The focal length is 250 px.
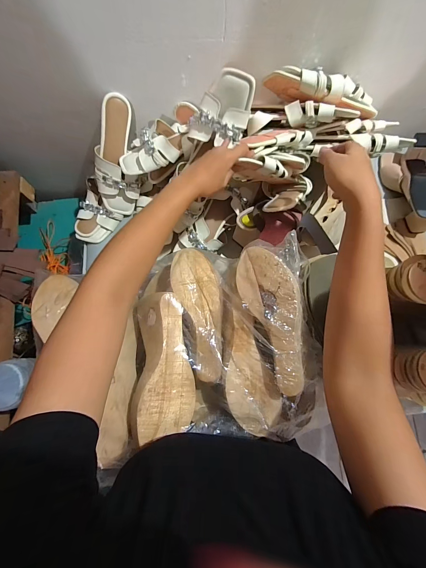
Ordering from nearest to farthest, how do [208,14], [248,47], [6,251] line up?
[208,14]
[248,47]
[6,251]

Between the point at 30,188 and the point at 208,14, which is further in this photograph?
the point at 30,188

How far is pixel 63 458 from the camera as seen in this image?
0.309 meters

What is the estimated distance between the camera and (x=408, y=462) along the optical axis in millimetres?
215

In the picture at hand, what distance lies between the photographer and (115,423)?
32.6 centimetres

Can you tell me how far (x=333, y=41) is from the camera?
1.489 feet

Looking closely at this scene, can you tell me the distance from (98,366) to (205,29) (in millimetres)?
546

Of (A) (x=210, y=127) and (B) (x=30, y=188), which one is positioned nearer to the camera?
(A) (x=210, y=127)

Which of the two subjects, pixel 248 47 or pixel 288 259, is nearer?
pixel 288 259

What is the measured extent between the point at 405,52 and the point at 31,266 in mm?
876

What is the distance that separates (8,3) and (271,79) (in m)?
0.439

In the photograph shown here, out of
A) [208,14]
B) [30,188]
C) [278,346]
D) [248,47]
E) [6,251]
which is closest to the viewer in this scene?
[278,346]

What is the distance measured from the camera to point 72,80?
507mm

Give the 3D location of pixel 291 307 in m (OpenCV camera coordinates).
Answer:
(0.103, 0.031, 0.335)

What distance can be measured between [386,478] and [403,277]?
0.207m

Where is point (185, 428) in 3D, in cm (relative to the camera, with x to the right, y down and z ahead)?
(-3.5, 18.4, 32.4)

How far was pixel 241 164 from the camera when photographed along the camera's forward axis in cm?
42.1

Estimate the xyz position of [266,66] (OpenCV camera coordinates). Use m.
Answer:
(0.101, -0.413, 0.481)

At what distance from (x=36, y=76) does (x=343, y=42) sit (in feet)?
1.899

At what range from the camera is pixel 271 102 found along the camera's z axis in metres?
0.537

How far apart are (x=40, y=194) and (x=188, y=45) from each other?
61.4cm

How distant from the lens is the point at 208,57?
18.17 inches

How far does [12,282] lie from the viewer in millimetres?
550
